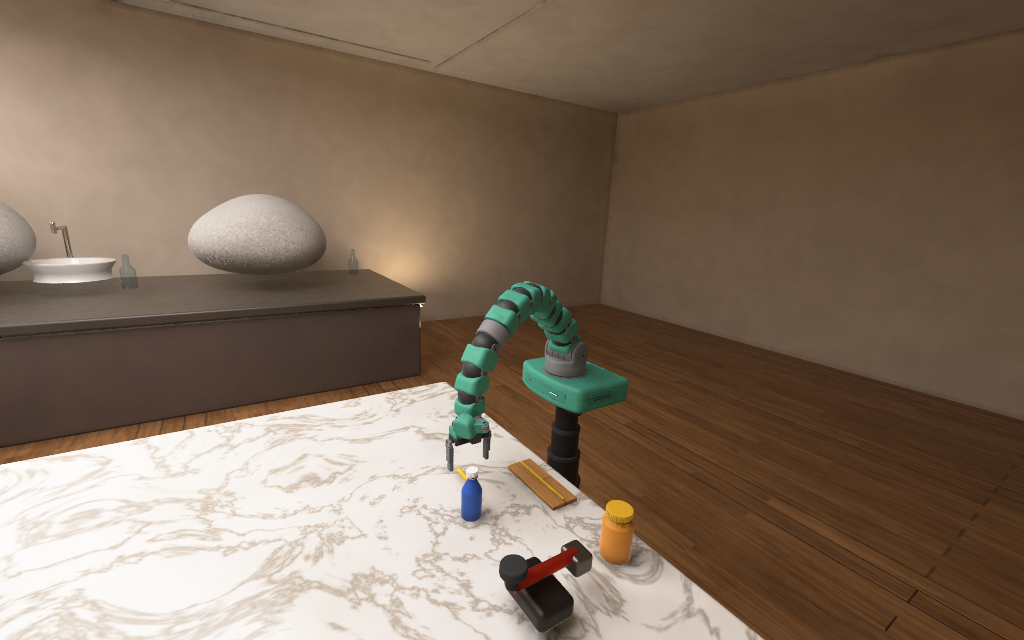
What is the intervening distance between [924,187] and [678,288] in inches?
115.75

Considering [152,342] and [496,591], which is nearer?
[496,591]

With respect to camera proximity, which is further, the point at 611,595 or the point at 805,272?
the point at 805,272

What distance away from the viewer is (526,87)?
602.3 cm

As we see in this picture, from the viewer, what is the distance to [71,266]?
322.5 cm

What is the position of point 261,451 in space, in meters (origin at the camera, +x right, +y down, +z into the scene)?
(-0.832, 0.437, 1.449)

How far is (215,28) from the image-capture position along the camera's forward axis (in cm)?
430.5

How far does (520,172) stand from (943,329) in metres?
5.203

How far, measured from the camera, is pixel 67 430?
9.485 ft

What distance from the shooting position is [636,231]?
23.686 feet

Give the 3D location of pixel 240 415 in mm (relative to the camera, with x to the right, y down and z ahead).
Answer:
(-2055, 723, 3303)

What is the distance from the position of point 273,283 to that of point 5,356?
1.872 m

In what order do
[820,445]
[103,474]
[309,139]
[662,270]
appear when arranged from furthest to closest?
1. [662,270]
2. [309,139]
3. [820,445]
4. [103,474]

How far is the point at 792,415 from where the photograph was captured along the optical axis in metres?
3.731

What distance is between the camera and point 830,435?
3406mm

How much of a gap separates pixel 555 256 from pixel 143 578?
21.993ft

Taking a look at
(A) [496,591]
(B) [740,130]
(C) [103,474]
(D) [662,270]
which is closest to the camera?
(A) [496,591]

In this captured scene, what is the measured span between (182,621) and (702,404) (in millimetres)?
3817

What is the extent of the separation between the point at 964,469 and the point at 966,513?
67.3 centimetres

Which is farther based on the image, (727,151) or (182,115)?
(727,151)

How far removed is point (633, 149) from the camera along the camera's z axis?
7.109m

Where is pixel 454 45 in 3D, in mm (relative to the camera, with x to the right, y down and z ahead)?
(-605, -2887, 4589)

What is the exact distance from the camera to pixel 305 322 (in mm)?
3545
